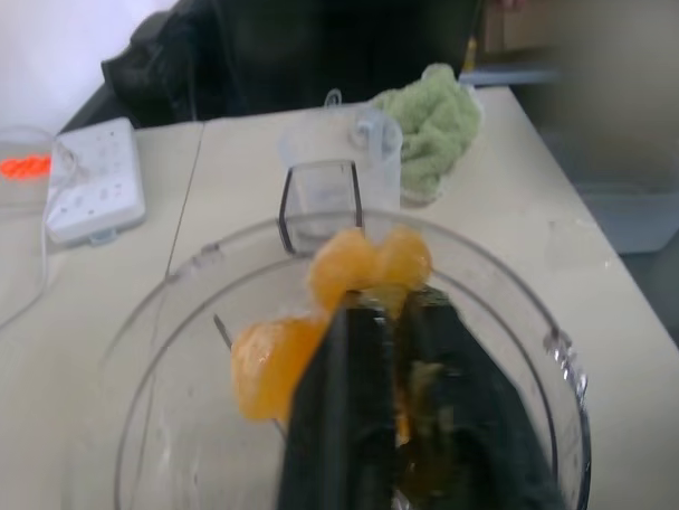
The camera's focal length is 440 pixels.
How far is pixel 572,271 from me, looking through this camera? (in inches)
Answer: 13.3 inches
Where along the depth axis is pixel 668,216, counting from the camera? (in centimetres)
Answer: 89.1 centimetres
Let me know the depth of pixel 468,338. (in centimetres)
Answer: 7.4 centimetres
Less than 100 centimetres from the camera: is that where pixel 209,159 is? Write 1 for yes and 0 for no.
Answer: 1
